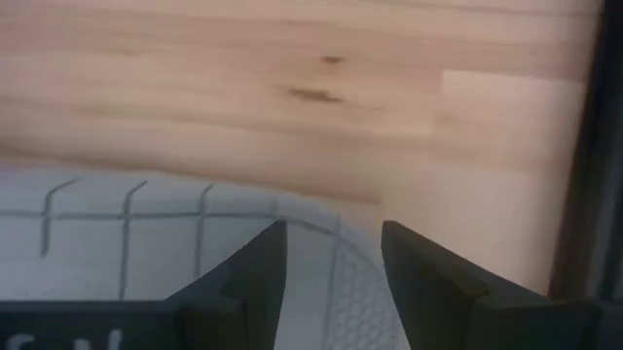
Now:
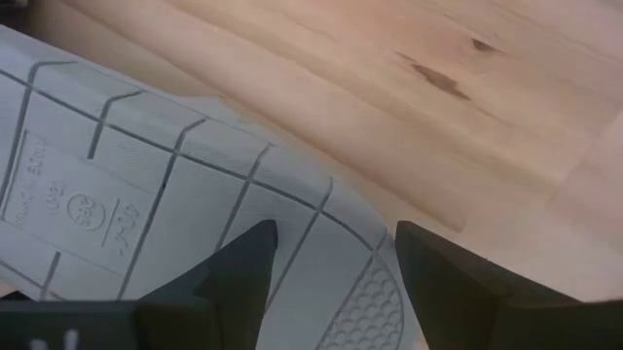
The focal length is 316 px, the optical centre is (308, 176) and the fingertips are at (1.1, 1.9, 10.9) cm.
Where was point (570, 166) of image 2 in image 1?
[431, 121]
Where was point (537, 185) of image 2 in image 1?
[416, 145]
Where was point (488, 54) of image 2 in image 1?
[340, 64]
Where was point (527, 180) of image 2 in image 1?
[407, 144]
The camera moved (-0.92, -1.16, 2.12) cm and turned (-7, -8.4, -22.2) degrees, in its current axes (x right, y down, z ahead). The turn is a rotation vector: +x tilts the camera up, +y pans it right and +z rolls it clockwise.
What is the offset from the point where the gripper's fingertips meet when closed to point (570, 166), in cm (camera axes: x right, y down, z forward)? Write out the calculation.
Same point in image 1: (431, 121)
Lens distortion: small
Without the rotation = (431, 121) rotated by (7, 8.4, 22.2) degrees = (511, 141)
Parallax in x = 511 - 570 = -59 px
Pixels from centre = 511 - 308 = 203 px
Depth = (focal length * move right - pixels from centre * move ahead) / parallax = (316 * (-0.92) - 203 * 2.12) / (-59) = (-290.72 - 430.36) / (-59) = -721.08 / (-59) = 12.2 cm
Right of the camera ~ 10.3 cm
Down from the camera ~ -0.4 cm
Offset = (right, down, depth) - fingertips = (10.3, -0.4, 12.2) - (1.1, 1.9, 10.9) = (9.2, -2.3, 1.3) cm
Between the fingers? no
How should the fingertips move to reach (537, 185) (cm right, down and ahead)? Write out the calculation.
Same point in image 1: (416, 145)
Lens distortion: small
Without the rotation = (416, 145) rotated by (7, 8.4, 22.2) degrees = (483, 159)
Parallax in x = 483 - 537 = -54 px
Pixels from centre = 483 - 308 = 175 px
Depth = (focal length * move right - pixels from centre * move ahead) / parallax = (316 * (-0.92) - 175 * 2.12) / (-54) = (-290.72 - 371) / (-54) = -661.72 / (-54) = 12.3 cm
Right of the camera ~ 9.1 cm
Down from the camera ~ 0.3 cm
Offset = (right, down, depth) - fingertips = (9.1, 0.3, 12.3) - (1.1, 1.9, 10.9) = (8.0, -1.6, 1.4) cm
Between the fingers? no
